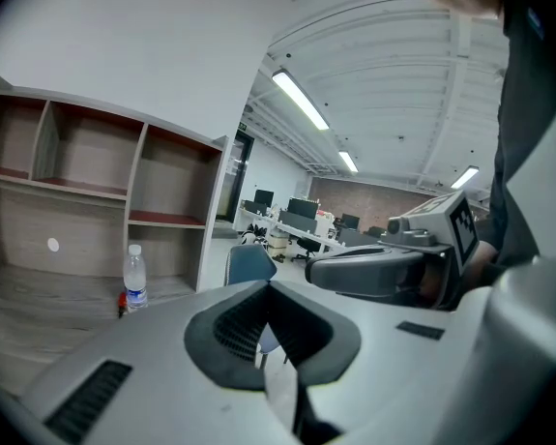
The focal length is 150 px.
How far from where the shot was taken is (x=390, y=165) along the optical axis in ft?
10.30

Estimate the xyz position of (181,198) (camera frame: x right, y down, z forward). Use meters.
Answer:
(-0.366, -0.087, 0.480)

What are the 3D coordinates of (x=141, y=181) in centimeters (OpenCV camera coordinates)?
(-44.9, -13.1, 35.4)

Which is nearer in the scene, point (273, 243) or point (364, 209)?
point (273, 243)

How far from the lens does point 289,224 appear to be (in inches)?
106.13

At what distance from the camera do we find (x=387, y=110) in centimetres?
151.2

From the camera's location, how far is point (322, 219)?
238.1cm

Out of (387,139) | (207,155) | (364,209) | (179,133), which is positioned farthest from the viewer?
(364,209)

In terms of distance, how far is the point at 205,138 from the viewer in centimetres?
46.1

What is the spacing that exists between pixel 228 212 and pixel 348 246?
277.9cm

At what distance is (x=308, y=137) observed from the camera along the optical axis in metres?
3.10

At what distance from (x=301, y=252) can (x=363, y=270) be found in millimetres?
3610

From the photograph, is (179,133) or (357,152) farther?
(357,152)

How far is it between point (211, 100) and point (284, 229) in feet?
7.88

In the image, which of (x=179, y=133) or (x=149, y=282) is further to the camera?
(x=149, y=282)

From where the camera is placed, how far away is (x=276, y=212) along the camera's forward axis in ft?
9.92

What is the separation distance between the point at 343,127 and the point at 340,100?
2.466 feet

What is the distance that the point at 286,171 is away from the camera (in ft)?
14.31

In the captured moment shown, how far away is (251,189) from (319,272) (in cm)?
376.1

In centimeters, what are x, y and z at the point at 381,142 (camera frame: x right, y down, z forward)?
(211.2, -156.2, 237.4)

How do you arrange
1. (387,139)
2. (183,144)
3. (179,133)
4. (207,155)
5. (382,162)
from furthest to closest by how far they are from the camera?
(382,162) → (387,139) → (207,155) → (183,144) → (179,133)

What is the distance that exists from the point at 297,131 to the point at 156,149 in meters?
3.20

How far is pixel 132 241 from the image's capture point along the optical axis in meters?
0.38
